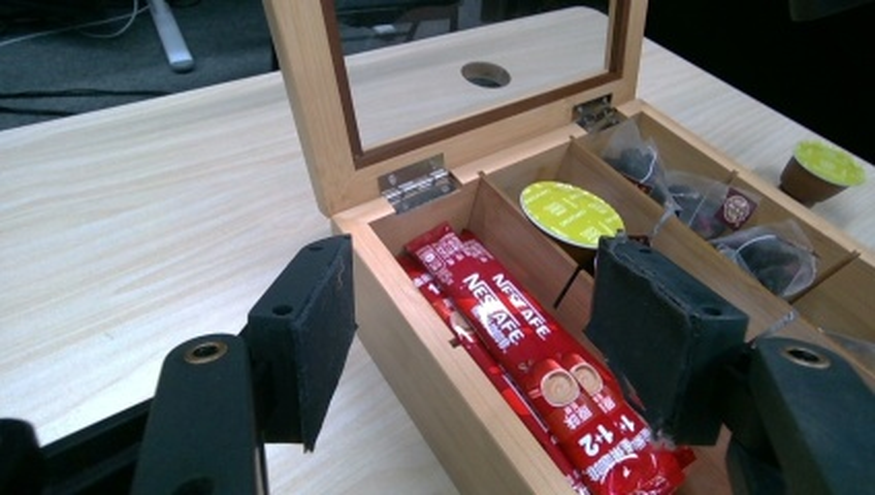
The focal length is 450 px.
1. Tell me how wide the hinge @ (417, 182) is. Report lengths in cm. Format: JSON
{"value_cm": 1.9}
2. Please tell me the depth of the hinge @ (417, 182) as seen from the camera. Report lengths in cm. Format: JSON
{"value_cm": 22.1}
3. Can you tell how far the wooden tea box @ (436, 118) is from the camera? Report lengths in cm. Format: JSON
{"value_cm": 22.5}
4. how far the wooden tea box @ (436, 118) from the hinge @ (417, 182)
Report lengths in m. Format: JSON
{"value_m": 0.034}
